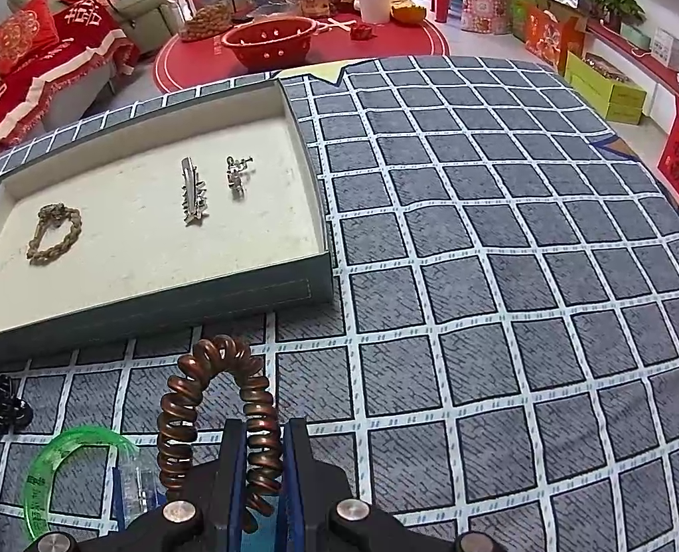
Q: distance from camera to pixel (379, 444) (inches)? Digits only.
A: 6.4
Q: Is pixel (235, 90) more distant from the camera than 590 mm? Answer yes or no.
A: No
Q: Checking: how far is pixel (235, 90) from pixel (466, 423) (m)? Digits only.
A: 0.300
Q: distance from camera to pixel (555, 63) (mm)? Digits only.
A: 1676
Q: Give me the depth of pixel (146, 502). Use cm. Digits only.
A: 14.4
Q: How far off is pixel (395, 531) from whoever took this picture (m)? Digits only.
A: 0.065
